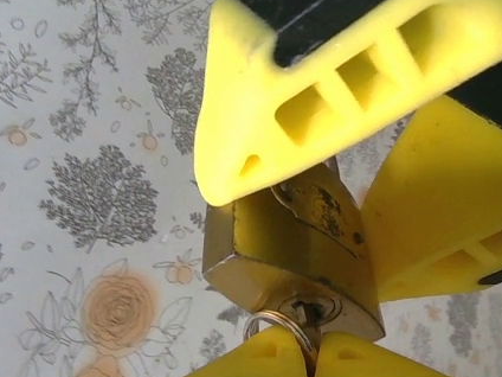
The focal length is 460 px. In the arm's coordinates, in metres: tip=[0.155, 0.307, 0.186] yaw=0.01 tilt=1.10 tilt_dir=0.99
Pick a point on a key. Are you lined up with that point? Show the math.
Key: at (304, 314)
Going straight down, the gripper lands at: (17, 365)
Gap right in the picture: about -0.006 m (as if seen from straight overhead; perspective puts the point's pixel right of the landing spot)
Gap up in the picture: about 0.007 m
Picture right, in the arm's axes = (cos(yaw), sin(yaw)) = (cos(0.01), sin(0.01)) = (1.000, 0.010)
Picture up, in the arm's axes = (-sin(yaw), cos(yaw)) = (-0.010, 1.000)
Move = gap right * picture right + gap up * picture up = -0.006 * (1.000, 0.010) + 0.007 * (-0.010, 1.000) = (-0.006, 0.007) m
New position = tip + move = (0.155, 0.307) + (-0.006, 0.007) = (0.149, 0.314) m
Distance to move = sqrt((-0.006)^2 + 0.007^2) = 0.009 m
Lined up (within 0.02 m)? 0.009 < 0.02, so yes
